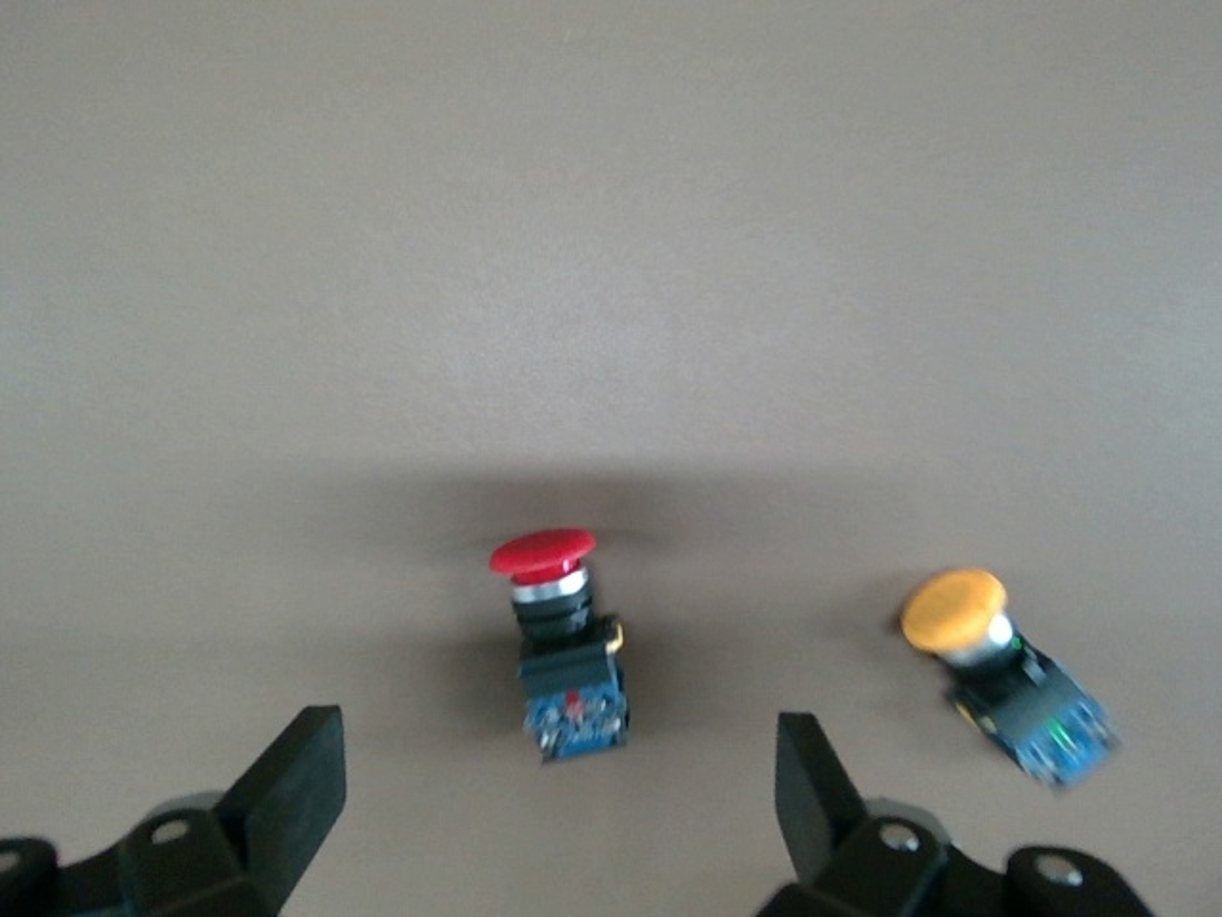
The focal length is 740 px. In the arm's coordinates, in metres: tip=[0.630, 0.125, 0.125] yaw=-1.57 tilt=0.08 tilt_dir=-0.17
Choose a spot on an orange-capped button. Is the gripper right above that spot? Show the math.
Orange-capped button: at (997, 669)
Going straight down, the gripper lands at: (579, 616)
Gap right in the picture ≈ 0.152 m
Gap up in the picture ≈ -0.022 m
Picture right, in the arm's axes = (cos(yaw), sin(yaw)) = (cos(-1.57), sin(-1.57)) = (0.001, -1.000)
Picture up, in the arm's axes = (-sin(yaw), cos(yaw)) = (1.000, 0.001)
Move = gap right × picture right + gap up × picture up = 0.152 × (0.001, -1.000) + (-0.022) × (1.000, 0.001) = (-0.022, -0.152) m
Target = tip + move = (0.630, 0.125) + (-0.022, -0.152) = (0.608, -0.027) m
Length of the move = √((-0.022)² + (-0.152)²) = 0.154 m
Lined up (within 0.02 m)? 0.154 ≥ 0.02, so no
